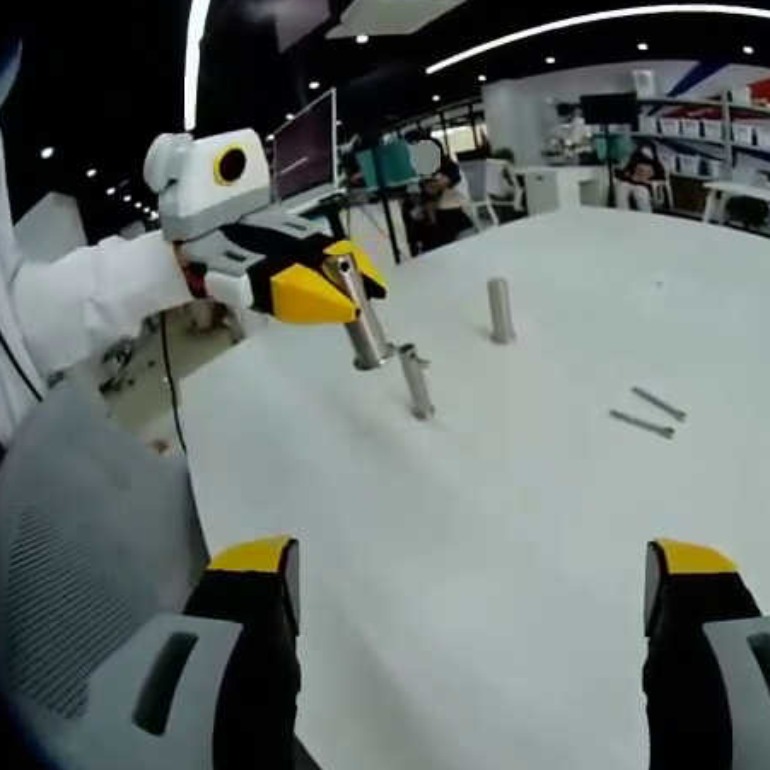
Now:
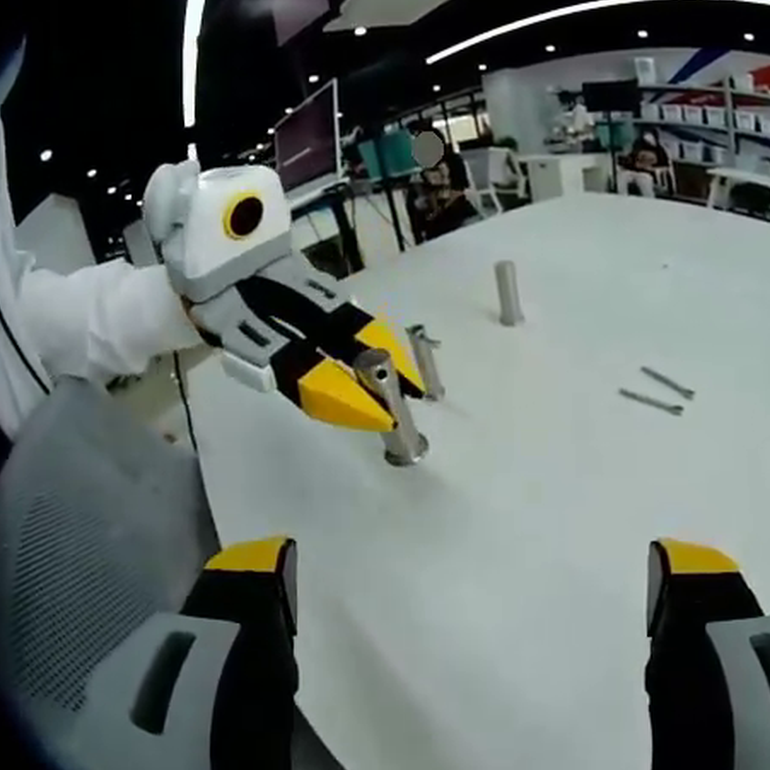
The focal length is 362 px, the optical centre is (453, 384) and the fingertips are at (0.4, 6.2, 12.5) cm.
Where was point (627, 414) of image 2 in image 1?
[618, 434]
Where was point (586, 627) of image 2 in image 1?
[578, 637]
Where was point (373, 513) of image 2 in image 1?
[365, 522]
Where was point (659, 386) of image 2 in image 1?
[651, 408]
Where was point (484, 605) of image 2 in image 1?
[475, 614]
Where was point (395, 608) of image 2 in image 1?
[387, 616]
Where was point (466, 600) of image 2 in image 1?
[458, 609]
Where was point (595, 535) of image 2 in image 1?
[585, 550]
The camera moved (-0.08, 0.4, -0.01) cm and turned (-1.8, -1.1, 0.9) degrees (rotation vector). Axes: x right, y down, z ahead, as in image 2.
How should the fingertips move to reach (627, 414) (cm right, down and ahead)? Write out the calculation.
Same point in image 1: (618, 434)
Lens distortion: too large to triangulate
Estimated depth ~ 23.5 cm
Right of the camera ~ 12.3 cm
Down from the camera ~ 2.1 cm
From the fingertips = (right, down, depth) - fingertips = (12.3, 2.1, 23.5) - (0.4, 6.2, 12.5) = (11.9, -4.1, 11.0) cm
If I closed now, would that point be between the fingertips? no
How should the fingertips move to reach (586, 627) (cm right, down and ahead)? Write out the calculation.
Same point in image 1: (578, 637)
Lens distortion: too large to triangulate
Estimated depth ~ 13.2 cm
Right of the camera ~ 6.2 cm
Down from the camera ~ 11.3 cm
From the fingertips = (right, down, depth) - fingertips = (6.2, 11.3, 13.2) - (0.4, 6.2, 12.5) = (5.8, 5.1, 0.7) cm
If I closed now, would that point be between the fingertips? no
